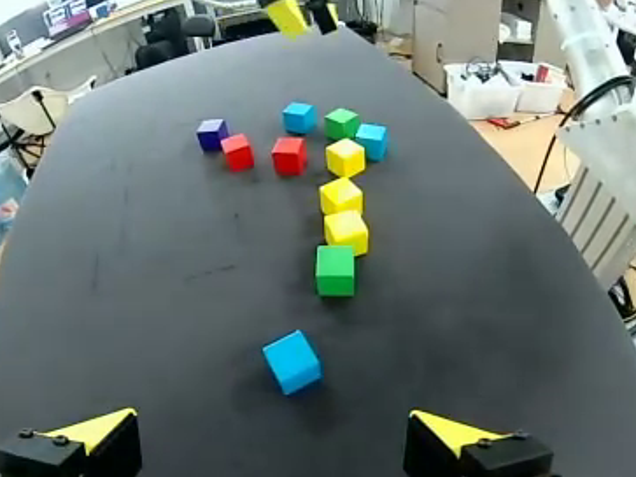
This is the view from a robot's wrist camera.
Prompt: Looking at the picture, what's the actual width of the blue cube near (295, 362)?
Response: 3.1 centimeters

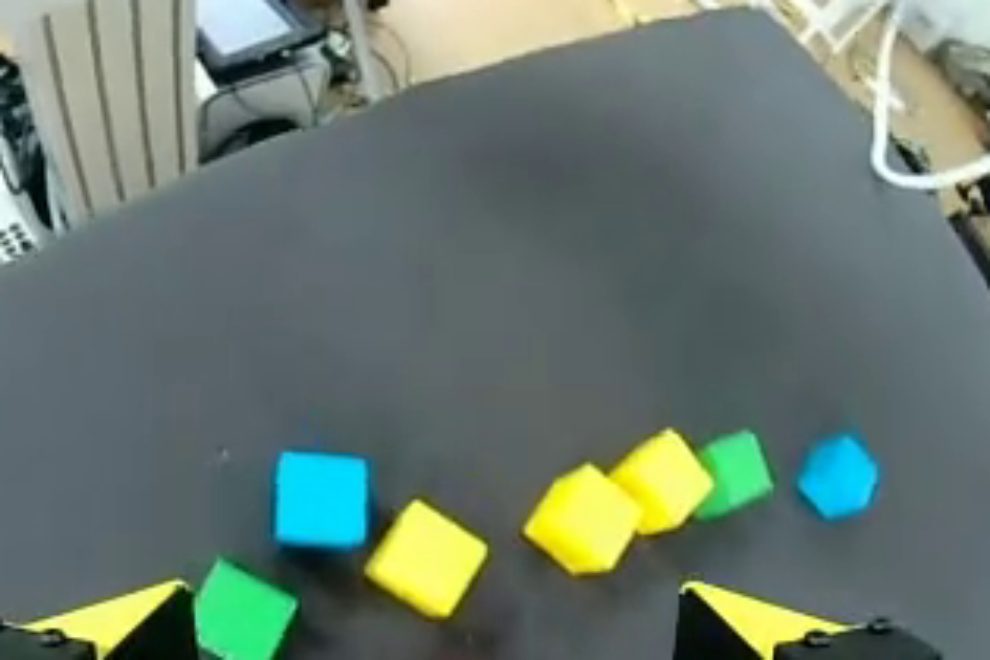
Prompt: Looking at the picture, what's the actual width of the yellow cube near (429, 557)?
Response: 3.4 centimeters

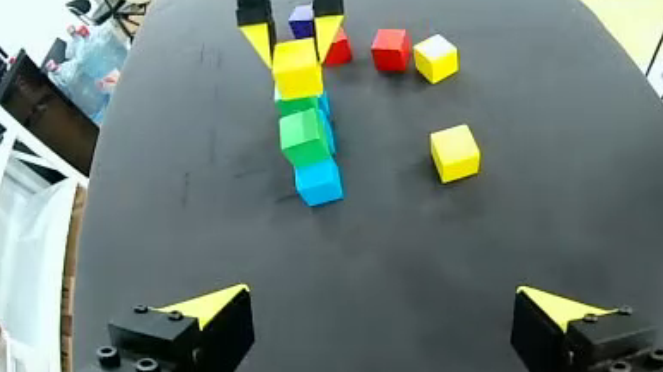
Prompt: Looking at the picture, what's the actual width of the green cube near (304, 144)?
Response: 3.2 centimeters

